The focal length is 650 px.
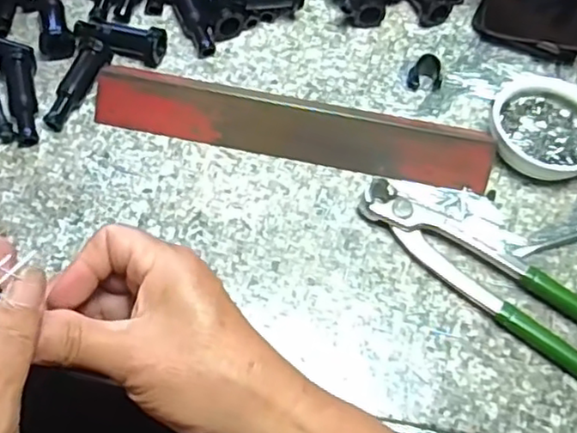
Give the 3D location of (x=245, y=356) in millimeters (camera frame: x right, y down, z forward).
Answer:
(-18, 56, 267)

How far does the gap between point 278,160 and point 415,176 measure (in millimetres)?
89

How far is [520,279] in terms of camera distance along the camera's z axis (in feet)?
1.28

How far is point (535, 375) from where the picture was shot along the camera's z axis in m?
0.38

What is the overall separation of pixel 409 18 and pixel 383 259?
0.676ft

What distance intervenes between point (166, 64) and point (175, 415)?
27.5 cm

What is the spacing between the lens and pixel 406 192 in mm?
420

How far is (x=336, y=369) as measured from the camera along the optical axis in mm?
367

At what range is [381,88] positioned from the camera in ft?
1.51

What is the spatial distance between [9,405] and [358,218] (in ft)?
0.78

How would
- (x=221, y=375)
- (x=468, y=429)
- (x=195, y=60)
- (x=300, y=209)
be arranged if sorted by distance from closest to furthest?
(x=221, y=375), (x=468, y=429), (x=300, y=209), (x=195, y=60)

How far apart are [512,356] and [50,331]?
0.25 m

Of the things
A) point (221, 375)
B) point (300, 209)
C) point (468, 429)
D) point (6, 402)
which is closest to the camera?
point (6, 402)

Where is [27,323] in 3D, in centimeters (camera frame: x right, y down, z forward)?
(-9.9, 4.0, 24.4)

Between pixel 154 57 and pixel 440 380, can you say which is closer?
pixel 440 380

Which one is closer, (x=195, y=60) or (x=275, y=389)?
(x=275, y=389)

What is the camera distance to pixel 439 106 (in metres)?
0.46

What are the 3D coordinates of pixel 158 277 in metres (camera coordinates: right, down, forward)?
(-0.056, 0.026, 0.279)

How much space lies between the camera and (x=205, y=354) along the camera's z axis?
0.26 meters

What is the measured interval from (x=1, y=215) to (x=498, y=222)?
31.2 centimetres

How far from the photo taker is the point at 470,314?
387 millimetres

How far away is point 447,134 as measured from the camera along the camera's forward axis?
1.375 feet

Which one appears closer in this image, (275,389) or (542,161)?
(275,389)
